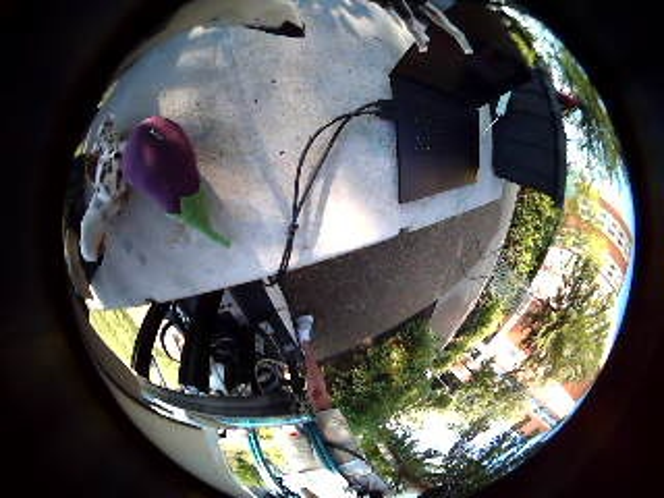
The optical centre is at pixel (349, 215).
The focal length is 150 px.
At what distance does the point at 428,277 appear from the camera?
1.38m

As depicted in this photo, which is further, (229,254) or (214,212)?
(229,254)

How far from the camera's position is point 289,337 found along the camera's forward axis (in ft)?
1.83

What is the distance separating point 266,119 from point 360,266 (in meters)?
0.92

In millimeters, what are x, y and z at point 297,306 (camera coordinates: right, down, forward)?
(-315, 478, 896)

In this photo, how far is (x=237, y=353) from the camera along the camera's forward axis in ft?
1.12

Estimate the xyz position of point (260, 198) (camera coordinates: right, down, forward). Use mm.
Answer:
(-124, -45, 201)

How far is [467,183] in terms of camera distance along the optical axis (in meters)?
0.37

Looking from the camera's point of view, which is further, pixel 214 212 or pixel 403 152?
pixel 403 152

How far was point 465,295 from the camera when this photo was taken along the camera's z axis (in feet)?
7.51

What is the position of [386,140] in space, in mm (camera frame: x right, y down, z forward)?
(68, -156, 245)

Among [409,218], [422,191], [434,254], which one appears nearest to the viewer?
[422,191]

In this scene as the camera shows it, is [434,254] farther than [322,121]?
Yes

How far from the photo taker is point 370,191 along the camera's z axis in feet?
0.89

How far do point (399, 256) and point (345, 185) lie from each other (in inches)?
37.81

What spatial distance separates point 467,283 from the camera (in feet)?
6.76

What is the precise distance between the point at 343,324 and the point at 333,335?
0.14m

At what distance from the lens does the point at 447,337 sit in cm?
312.4

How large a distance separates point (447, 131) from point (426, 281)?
4.704ft

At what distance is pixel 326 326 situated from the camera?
1067mm

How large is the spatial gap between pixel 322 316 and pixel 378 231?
3.117 ft

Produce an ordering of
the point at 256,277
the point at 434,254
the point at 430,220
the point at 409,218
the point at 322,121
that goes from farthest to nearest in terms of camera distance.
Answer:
1. the point at 434,254
2. the point at 430,220
3. the point at 409,218
4. the point at 256,277
5. the point at 322,121

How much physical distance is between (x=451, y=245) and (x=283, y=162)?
163.4 centimetres
